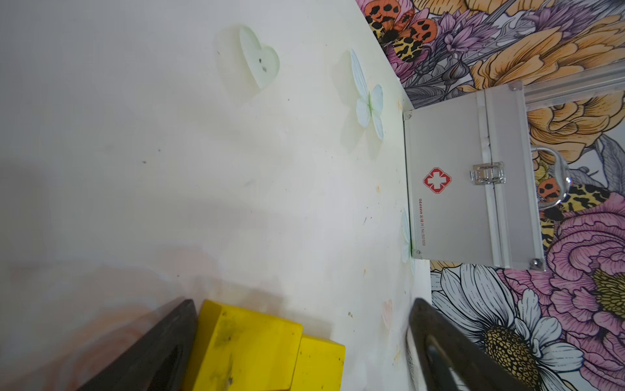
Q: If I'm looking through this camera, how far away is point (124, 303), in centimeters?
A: Point (124, 303) sits about 8.2 cm away.
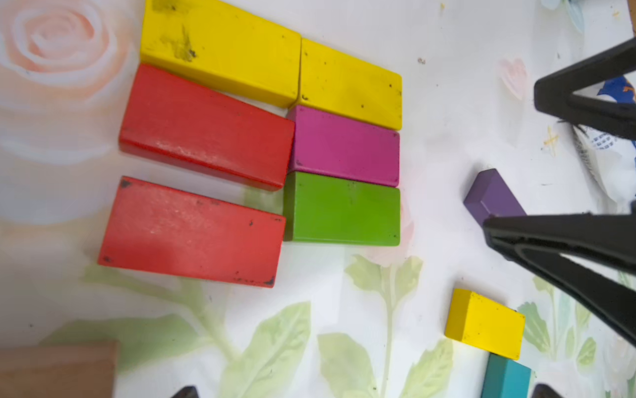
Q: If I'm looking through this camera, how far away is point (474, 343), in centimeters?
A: Point (474, 343) sits about 18.9 cm away.
